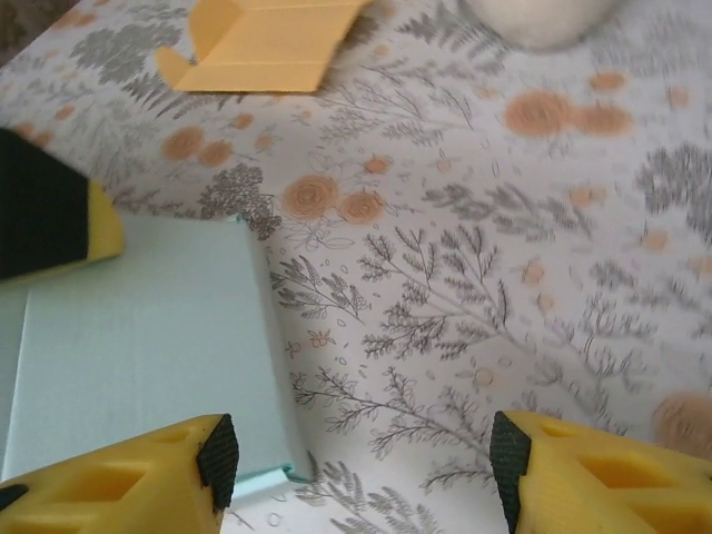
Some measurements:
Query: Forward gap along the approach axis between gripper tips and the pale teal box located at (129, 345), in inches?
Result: 3.4
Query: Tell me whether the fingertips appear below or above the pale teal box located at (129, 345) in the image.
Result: below
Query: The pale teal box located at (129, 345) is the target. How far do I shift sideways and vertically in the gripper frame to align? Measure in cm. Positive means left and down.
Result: (+10.0, +3.8)
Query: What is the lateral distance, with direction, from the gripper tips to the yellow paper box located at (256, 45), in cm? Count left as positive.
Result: +9.9
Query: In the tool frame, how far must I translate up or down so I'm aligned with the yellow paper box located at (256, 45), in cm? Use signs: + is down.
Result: -9.0
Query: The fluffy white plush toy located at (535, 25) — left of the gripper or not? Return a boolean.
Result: false
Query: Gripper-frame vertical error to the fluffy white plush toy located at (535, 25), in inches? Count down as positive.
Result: -3.8
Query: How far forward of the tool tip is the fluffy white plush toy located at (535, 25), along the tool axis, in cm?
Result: 27.5
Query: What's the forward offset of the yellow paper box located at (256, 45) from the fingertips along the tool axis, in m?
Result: 0.406
